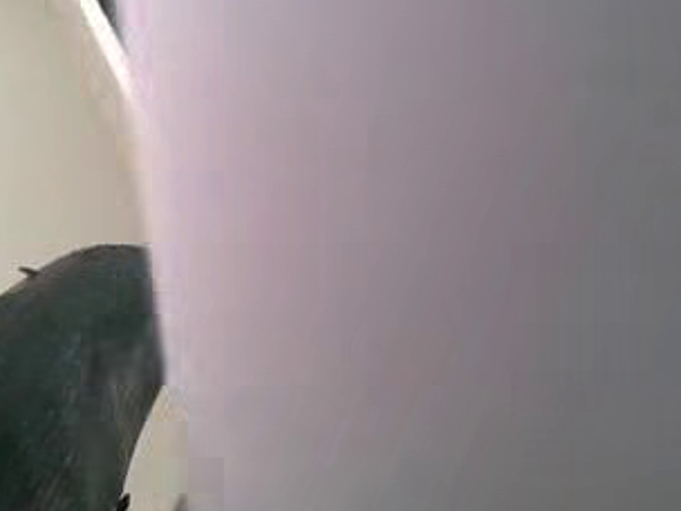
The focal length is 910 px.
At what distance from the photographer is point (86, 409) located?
0.07 m

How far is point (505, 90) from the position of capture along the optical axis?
4.6 cm

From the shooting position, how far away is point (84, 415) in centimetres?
7.2

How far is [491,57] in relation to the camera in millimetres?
46

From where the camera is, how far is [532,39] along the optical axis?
4.5 cm

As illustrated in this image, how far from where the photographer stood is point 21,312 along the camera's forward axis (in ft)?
0.24

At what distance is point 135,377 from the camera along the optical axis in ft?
0.26

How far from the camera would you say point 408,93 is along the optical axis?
0.159 feet

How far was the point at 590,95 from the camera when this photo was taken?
0.04m
